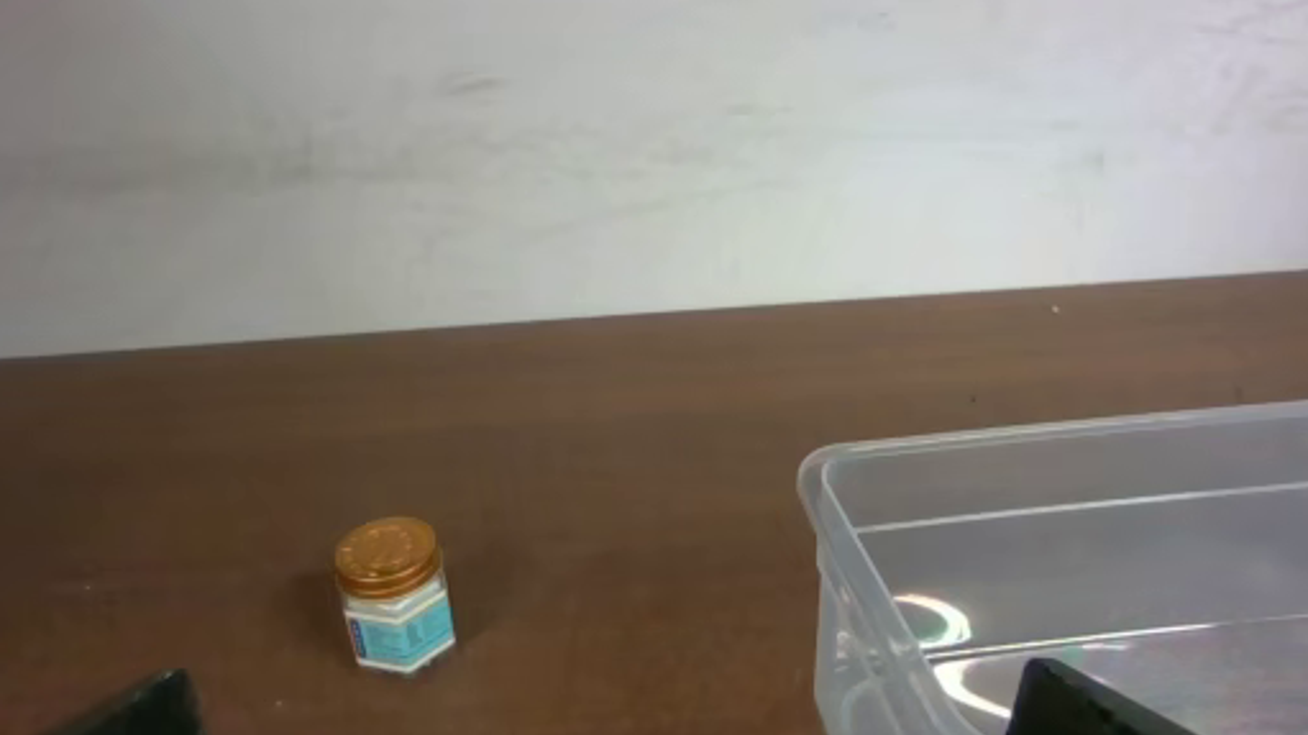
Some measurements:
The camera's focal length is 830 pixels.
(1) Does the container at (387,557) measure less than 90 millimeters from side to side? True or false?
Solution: true
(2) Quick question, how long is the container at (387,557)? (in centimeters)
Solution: 5.9
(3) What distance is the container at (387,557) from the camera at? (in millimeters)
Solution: 308
